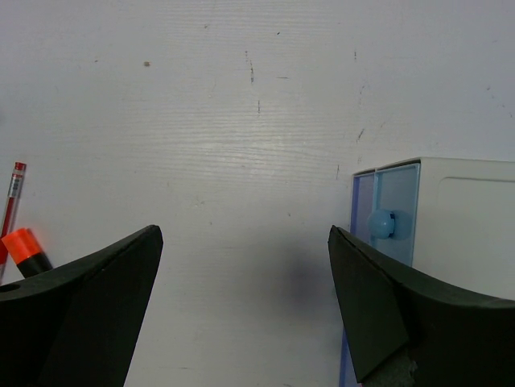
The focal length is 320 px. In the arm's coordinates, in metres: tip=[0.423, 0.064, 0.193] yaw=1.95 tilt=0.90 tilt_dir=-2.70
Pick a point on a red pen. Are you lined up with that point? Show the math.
Red pen: pixel (17, 177)
Where the gripper would land, going straight down: (264, 216)
Error right in the image ≈ -0.272 m
Error up in the image ≈ 0.038 m
Image right, in the arm's axes = (cos(yaw), sin(yaw)) = (cos(1.95), sin(1.95)) = (-0.370, 0.929)
Image up, in the arm's axes = (-sin(yaw), cos(yaw)) = (-0.929, -0.370)
Move = error right · image right + error up · image up = -0.272 · (-0.370, 0.929) + 0.038 · (-0.929, -0.370) = (0.065, -0.267) m
Goal = tip + move = (0.423, 0.064) + (0.065, -0.267) = (0.488, -0.203) m
Distance to move = √(0.065² + (-0.267)²) = 0.275 m
Lined up (within 0.02 m)? 0.275 ≥ 0.02, so no
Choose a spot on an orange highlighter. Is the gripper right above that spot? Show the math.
Orange highlighter: pixel (22, 245)
Where the gripper would land, going straight down: (264, 216)
Error right in the image ≈ -0.256 m
Error up in the image ≈ -0.034 m
Image right, in the arm's axes = (cos(yaw), sin(yaw)) = (cos(1.95), sin(1.95)) = (-0.370, 0.929)
Image up, in the arm's axes = (-sin(yaw), cos(yaw)) = (-0.929, -0.370)
Move = error right · image right + error up · image up = -0.256 · (-0.370, 0.929) + (-0.034) · (-0.929, -0.370) = (0.126, -0.225) m
Goal = tip + move = (0.423, 0.064) + (0.126, -0.225) = (0.549, -0.161) m
Distance to move = √(0.126² + (-0.225)²) = 0.258 m
Lined up (within 0.02 m)? 0.258 ≥ 0.02, so no
